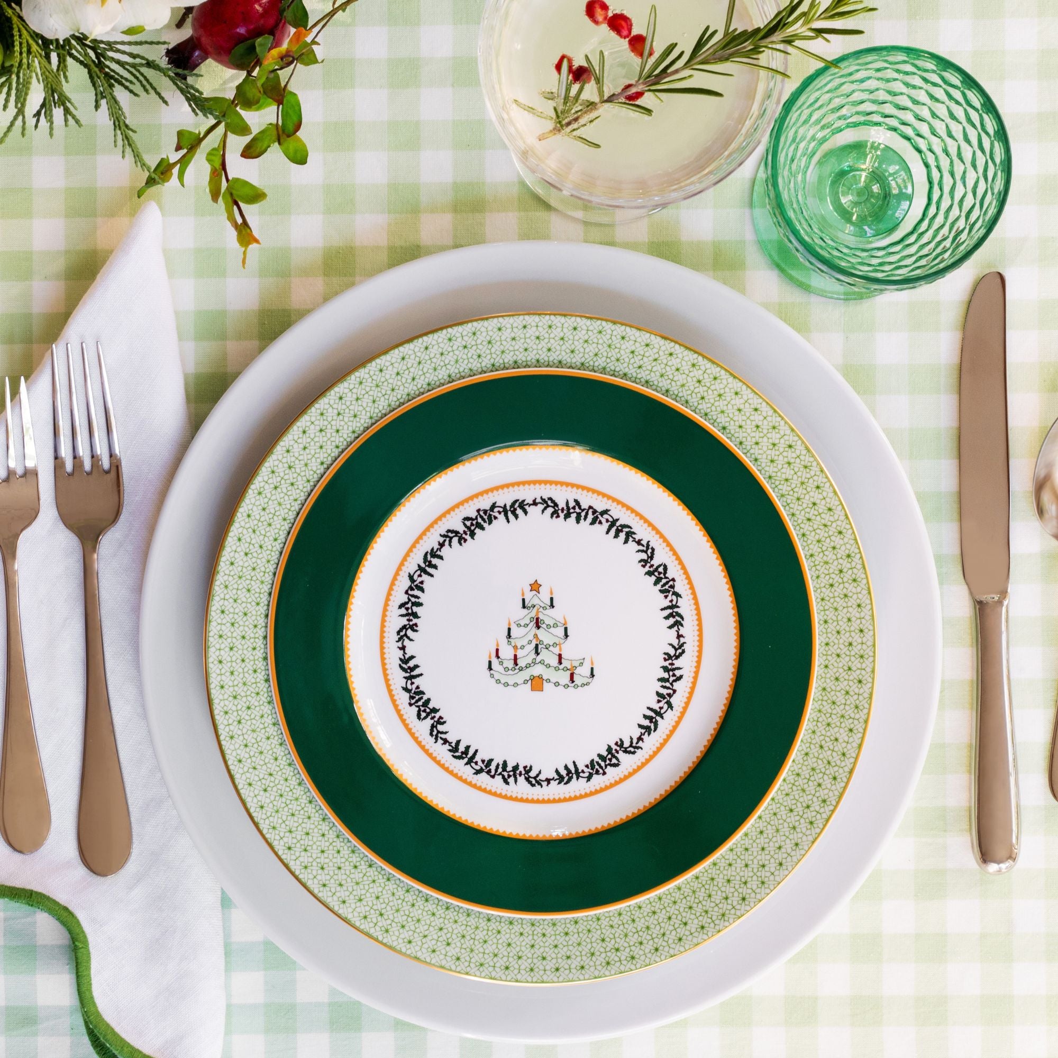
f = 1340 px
- Is the green glass tumbler more than 2 in wide, edge to edge?
- yes
- Figure out the length of the dinner fork seen at (x=90, y=523).
- approx. 8.2 in
- Please work out how wide the dinner knife is.
- approx. 0.7 in
- What would you say the width of the green dinner plate seen at (x=585, y=625) is?
- approx. 9.7 in
- Longest side of the dinner knife — how long?
- approx. 9.4 in
- The white charger plate seen at (x=509, y=293): how wide?
- approx. 11.9 in
- What's the depth to the green glass tumbler?
- approx. 21.0 in
